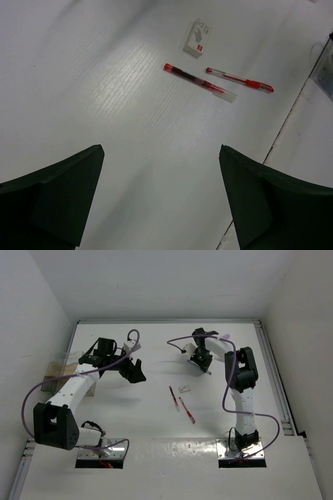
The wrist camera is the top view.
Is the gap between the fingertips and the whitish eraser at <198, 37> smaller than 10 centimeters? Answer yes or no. No.
